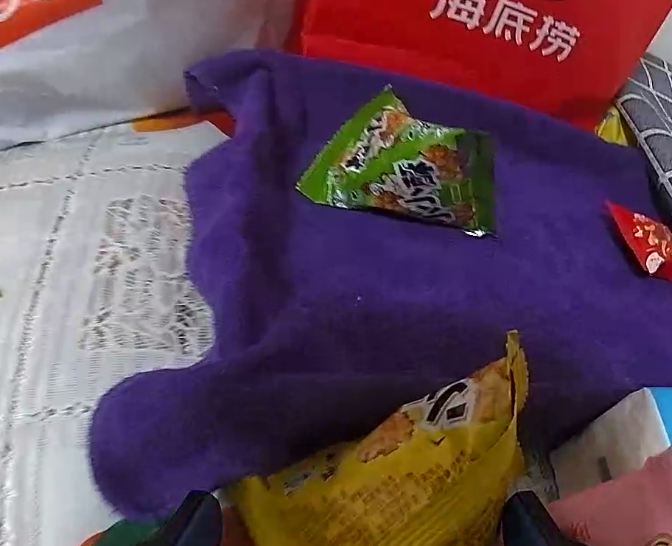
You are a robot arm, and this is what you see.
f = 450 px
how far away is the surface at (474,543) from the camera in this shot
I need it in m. Approximately 0.083 m.
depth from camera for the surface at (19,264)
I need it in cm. It's roughly 15.6 cm from the lens.
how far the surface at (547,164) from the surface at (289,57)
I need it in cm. approx 18.0 cm
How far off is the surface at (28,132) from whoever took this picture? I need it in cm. About 20.8 cm from the camera.
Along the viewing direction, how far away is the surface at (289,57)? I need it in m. Somewhere near 0.231 m.
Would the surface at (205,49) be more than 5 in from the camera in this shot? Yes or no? Yes
